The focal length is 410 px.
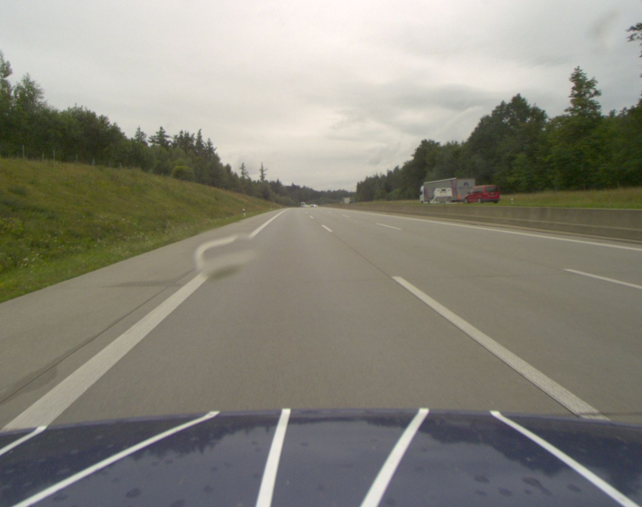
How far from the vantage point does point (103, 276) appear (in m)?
9.58

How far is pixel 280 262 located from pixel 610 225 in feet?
38.2

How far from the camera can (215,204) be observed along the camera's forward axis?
5907cm

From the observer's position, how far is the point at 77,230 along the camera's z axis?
17.0 metres

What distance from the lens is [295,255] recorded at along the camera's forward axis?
1232cm

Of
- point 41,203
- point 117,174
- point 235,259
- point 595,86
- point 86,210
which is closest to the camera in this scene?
point 235,259

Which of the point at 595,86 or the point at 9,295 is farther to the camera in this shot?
the point at 595,86

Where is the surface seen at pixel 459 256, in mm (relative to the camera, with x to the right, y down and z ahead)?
(3690, 37, 11587)

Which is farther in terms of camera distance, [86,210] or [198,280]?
[86,210]

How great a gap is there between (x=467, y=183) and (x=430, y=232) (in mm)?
38069

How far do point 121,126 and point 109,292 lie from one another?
67.4 metres

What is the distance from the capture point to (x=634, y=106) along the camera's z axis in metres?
57.0

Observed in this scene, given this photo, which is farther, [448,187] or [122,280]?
[448,187]

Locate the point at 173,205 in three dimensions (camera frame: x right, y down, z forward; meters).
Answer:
(-15.07, -4.83, 39.52)

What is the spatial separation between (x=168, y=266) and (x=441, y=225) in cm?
1670

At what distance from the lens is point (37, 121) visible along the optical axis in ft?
152

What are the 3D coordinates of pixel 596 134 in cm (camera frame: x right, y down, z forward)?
(4254, -1899, 6611)

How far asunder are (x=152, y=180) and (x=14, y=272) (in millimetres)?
48535

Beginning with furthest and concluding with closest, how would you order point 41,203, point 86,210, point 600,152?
point 600,152
point 86,210
point 41,203

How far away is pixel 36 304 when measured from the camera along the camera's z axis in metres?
6.96

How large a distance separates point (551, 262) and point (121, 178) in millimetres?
42260

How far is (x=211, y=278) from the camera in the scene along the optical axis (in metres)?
9.13

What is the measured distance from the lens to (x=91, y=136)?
58.5 metres
